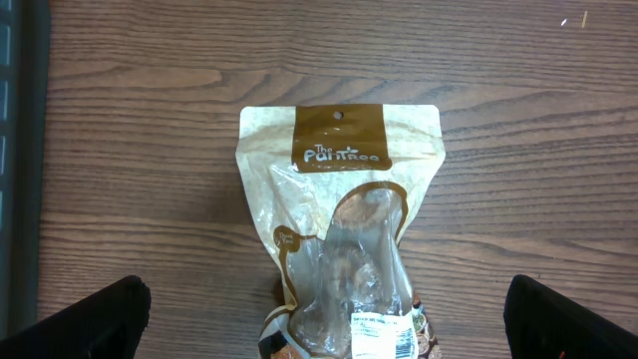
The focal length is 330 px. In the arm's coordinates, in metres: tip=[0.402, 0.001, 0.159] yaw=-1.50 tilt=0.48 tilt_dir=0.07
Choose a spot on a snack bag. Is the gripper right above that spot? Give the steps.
Snack bag: at (340, 163)
Going straight down, the gripper lands at: (318, 232)
Error right in the picture ≈ 0.016 m
Error up in the picture ≈ 0.049 m
Picture right, in the arm's axes = (cos(yaw), sin(yaw)) = (cos(-1.50), sin(-1.50)) = (0.071, -0.997)
Picture up, in the arm's axes = (-sin(yaw), cos(yaw)) = (0.997, 0.071)
Move = error right × picture right + error up × picture up = 0.016 × (0.071, -0.997) + 0.049 × (0.997, 0.071) = (0.050, -0.012) m
Target = tip + move = (0.402, 0.001) + (0.050, -0.012) = (0.452, -0.011) m
Length of the move = √(0.050² + (-0.012)²) = 0.051 m
Lined up (within 0.02 m)? 0.051 ≥ 0.02, so no
